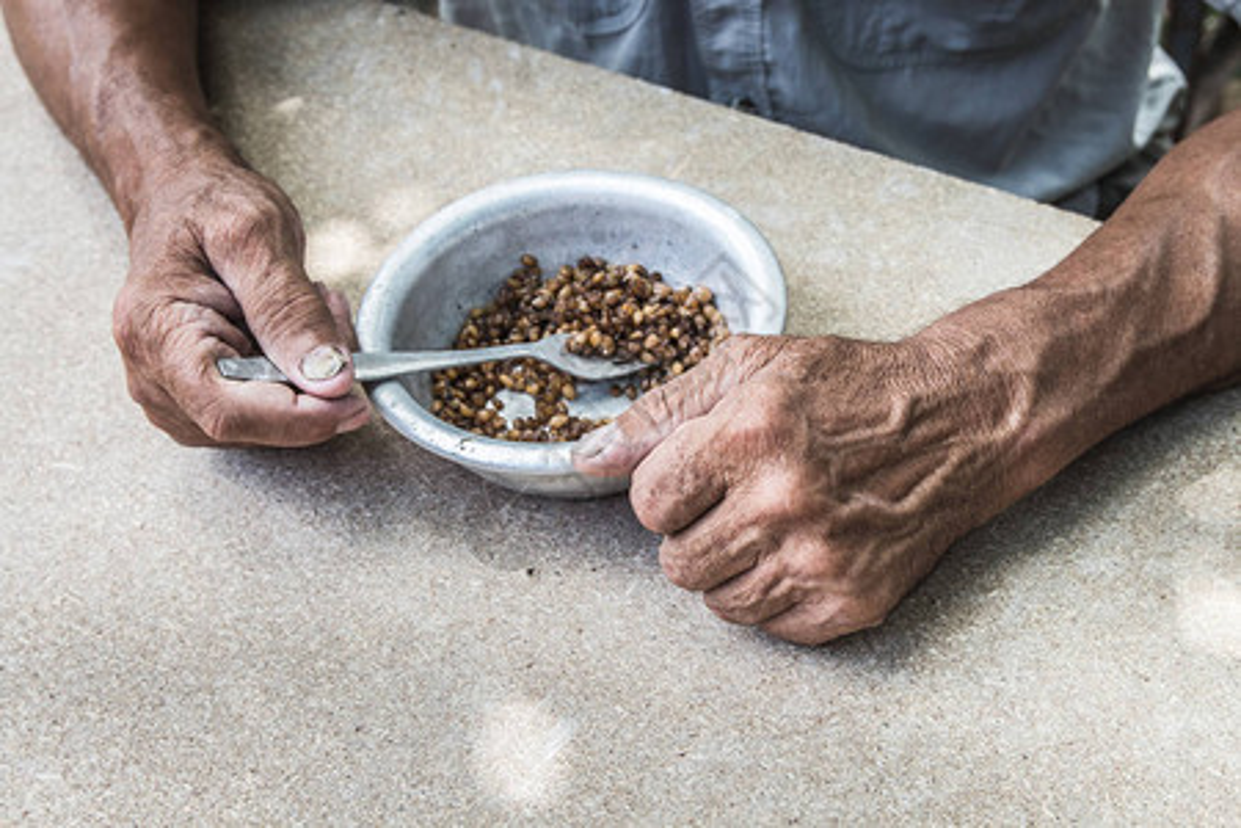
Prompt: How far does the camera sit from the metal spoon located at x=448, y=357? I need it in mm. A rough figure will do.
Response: 708mm

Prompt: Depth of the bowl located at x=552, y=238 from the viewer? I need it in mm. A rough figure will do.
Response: 780mm

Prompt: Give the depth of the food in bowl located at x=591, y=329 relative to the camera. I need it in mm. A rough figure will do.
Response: 736mm

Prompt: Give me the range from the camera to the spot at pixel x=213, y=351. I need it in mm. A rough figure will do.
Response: 697mm

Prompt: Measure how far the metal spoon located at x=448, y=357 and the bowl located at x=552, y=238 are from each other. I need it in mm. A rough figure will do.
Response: 99mm

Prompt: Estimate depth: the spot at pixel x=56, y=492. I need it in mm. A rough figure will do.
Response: 742mm

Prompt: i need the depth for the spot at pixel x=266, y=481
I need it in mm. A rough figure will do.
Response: 740mm

